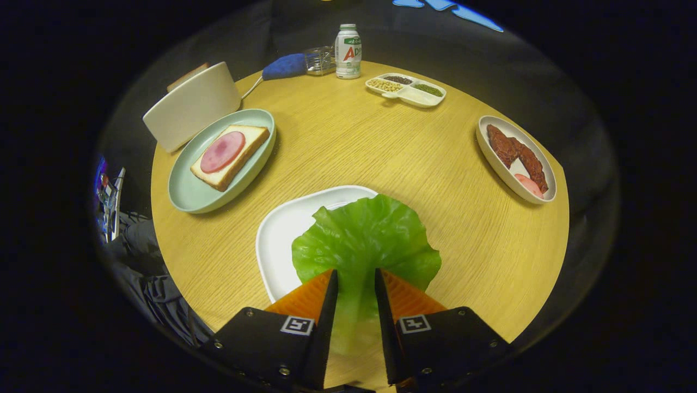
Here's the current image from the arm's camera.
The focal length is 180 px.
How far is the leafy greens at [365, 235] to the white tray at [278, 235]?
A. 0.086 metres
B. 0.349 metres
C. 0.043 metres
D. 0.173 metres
A
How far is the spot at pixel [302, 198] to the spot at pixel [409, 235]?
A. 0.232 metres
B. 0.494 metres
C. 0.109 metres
C
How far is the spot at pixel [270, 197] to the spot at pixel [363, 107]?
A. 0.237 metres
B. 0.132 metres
A
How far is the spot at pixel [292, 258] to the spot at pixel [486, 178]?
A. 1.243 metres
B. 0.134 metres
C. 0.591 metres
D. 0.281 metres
D
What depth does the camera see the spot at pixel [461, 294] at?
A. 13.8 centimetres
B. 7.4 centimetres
A
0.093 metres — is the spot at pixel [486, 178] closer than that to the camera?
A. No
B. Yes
A
